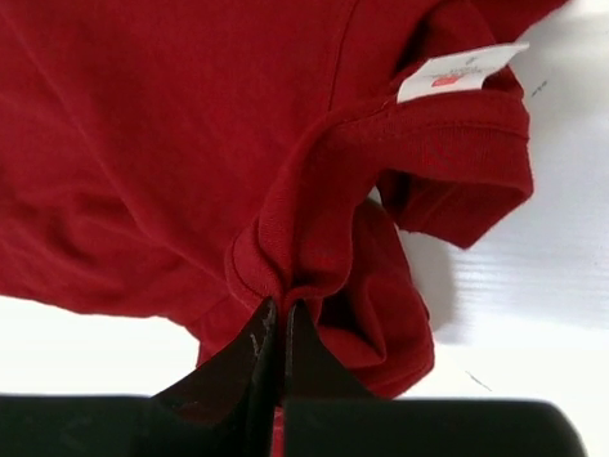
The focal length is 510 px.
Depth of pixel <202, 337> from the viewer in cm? 28.1 cm
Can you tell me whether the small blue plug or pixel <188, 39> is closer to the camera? No small blue plug in view
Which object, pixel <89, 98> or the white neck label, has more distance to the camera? Pixel <89, 98>
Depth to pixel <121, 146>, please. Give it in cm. 23.7 cm
